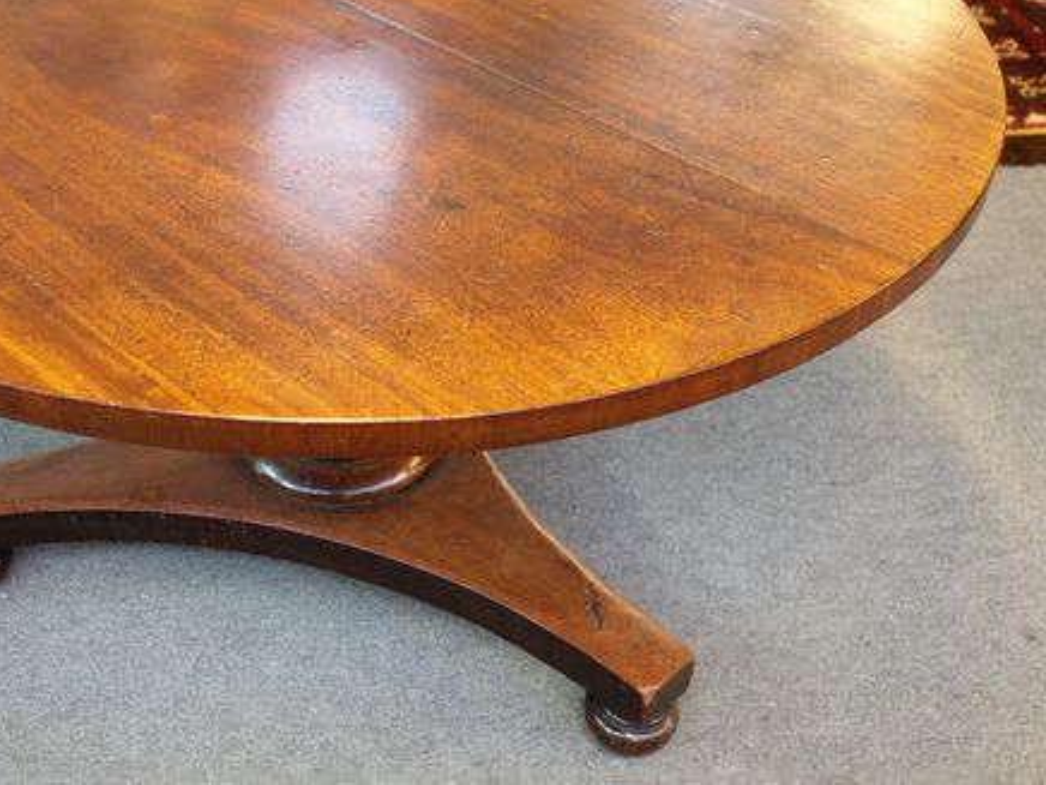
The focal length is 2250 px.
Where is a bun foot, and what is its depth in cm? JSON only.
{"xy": [629, 728], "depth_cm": 225.7}
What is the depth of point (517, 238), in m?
1.914
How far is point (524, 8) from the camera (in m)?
2.258
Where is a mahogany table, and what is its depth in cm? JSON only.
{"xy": [329, 178], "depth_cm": 199.1}
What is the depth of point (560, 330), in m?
1.825
